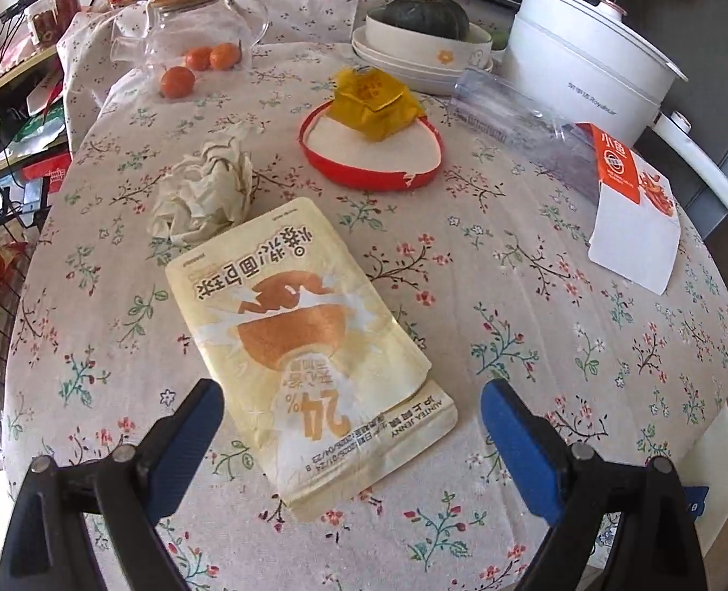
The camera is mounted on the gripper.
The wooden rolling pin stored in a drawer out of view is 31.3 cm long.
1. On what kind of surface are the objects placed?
The objects are placed on a table covered with a floral cloth.
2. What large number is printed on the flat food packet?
The number 24, followed by a percent sign, is printed on the packet.
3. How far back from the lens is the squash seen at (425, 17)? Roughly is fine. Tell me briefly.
255 millimetres, roughly.
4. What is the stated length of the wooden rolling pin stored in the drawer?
31.3 cm
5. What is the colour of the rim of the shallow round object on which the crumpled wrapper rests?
The rim of the shallow round object is red.
